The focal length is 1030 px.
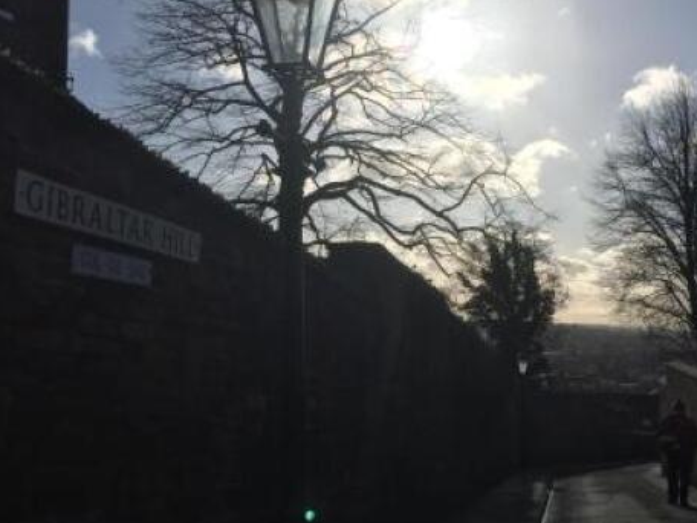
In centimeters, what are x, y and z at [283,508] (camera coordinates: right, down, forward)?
(-32, 121, 506)

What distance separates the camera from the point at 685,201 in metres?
37.6

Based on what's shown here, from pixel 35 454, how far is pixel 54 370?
369mm

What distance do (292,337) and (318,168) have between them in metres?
1.54

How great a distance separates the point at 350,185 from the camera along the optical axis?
25.0 meters

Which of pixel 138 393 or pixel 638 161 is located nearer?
pixel 138 393

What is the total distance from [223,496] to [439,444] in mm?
9064

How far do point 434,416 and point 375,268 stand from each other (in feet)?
14.9

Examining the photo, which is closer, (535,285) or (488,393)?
(488,393)

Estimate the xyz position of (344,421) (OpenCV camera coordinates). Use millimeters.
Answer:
(-35, 1467, 9440)

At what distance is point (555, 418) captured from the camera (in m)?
41.7

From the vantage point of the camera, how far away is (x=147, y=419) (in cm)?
533

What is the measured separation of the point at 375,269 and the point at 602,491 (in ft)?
44.3

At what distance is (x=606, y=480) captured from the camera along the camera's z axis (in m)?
25.7

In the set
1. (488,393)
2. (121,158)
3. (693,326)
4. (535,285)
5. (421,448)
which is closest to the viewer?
(121,158)

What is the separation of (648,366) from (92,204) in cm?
4612

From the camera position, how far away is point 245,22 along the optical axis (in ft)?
76.2

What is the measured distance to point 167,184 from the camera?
550cm

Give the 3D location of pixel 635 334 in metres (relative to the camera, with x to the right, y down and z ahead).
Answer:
(12.30, 3.11, 43.72)

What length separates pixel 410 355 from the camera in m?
12.7

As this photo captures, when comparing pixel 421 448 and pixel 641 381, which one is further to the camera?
pixel 641 381

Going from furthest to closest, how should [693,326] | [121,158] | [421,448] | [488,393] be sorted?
[693,326], [488,393], [421,448], [121,158]

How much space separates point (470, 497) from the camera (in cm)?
1870
